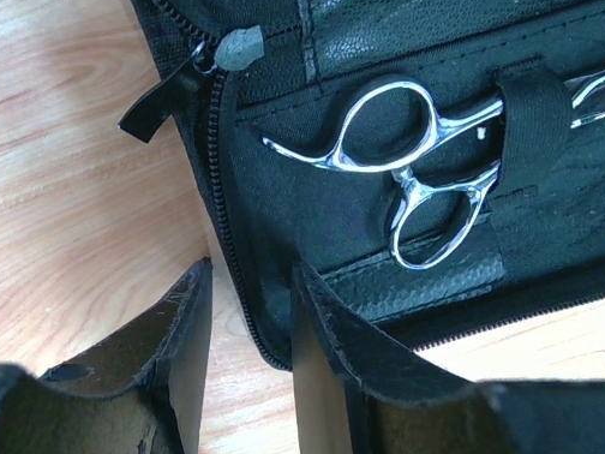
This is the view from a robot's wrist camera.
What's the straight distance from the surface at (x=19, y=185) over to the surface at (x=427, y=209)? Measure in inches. In the real scene, the surface at (x=19, y=185) and the surface at (x=427, y=209) are separated by 4.3 in, point to point.
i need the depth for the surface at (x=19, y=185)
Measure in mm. The camera sees the surface at (x=19, y=185) at a depth of 123 mm.
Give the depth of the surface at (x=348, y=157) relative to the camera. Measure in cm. Relative to the camera, the surface at (x=348, y=157) sits at a depth of 13.6 cm.
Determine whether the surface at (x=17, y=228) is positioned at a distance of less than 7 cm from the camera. no
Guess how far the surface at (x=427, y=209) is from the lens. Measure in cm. The estimated depth of the surface at (x=427, y=209) from the camera is 15.2 cm.
